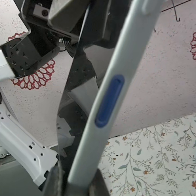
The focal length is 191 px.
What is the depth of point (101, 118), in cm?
7.7
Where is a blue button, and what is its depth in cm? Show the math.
Position in the image: (109, 100)
Edges: (99, 127), (120, 74)
Size in the image = sqrt((120 - 99)^2 + (127 - 74)^2) = 57 px
Physical size ≈ 2.2 cm
Distance from the camera = focal length * physical size / size in the image = 191 * 2.2 / 57 = 7.4 cm
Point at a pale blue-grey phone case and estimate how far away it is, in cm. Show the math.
Position in the image: (128, 34)
Edges: (116, 43), (143, 54)
Size in the image = sqrt((143 - 116)^2 + (54 - 43)^2) = 29 px
Physical size ≈ 1.0 cm
Distance from the camera = focal length * physical size / size in the image = 191 * 1.0 / 29 = 6.6 cm
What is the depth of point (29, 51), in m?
0.271
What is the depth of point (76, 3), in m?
0.132
